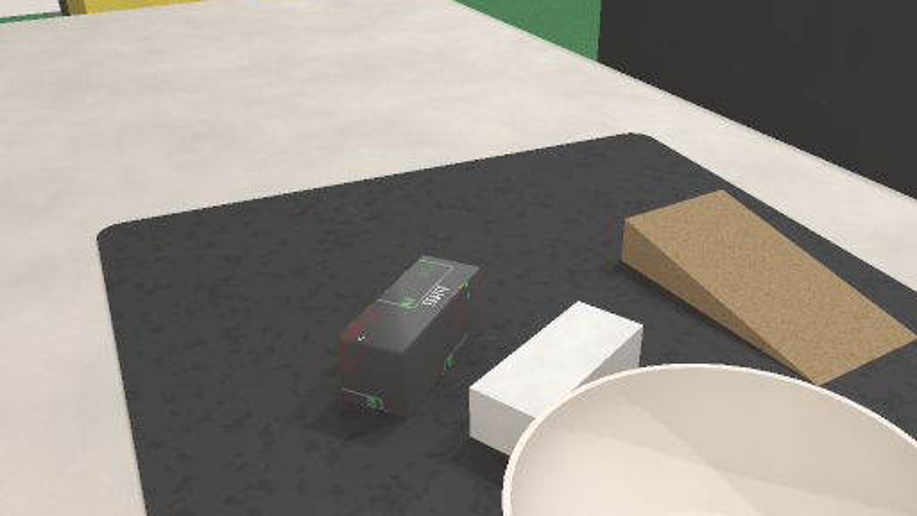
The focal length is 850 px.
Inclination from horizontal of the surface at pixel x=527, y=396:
0 degrees
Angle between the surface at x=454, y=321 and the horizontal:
90 degrees
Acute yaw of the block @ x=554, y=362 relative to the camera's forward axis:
39 degrees
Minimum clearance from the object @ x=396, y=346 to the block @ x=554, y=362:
0.022 m
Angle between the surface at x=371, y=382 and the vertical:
0 degrees
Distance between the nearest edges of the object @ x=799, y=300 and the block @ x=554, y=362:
0.048 m
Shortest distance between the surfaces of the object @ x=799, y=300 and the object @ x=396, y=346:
0.079 m
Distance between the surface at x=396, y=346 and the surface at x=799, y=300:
0.164 m
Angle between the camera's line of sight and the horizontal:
29 degrees
